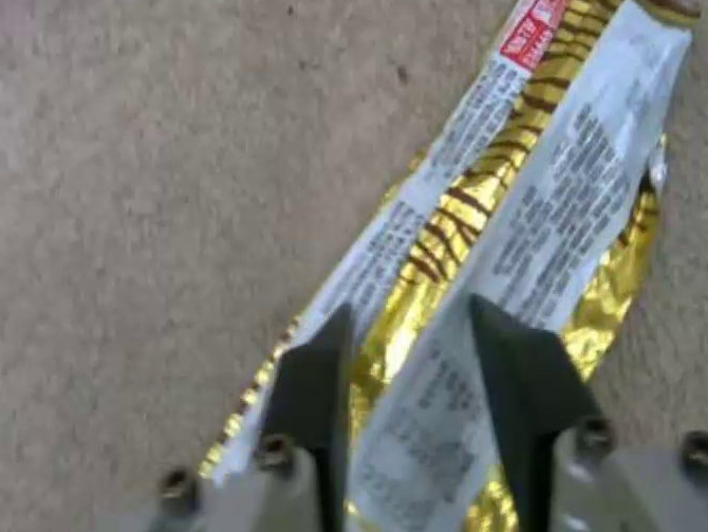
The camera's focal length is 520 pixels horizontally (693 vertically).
| Distance (the foil wrapper at <502, 213>, the surface at <172, 351>) | 3.7 inches |
| farther object (the surface at <248, 518> | the surface at <52, 48>) | the surface at <52, 48> |
| measured depth of the foil wrapper at <502, 213> | 5.3 inches |
| the surface at <630, 104> depth (from camera) | 5.4 inches |
| lens-to-surface at <172, 351> distance | 5.7 inches |
| the surface at <52, 48> ↔ the surface at <67, 261> distance | 2.1 inches |
| camera-to-surface at <10, 161> distance | 6.2 inches |
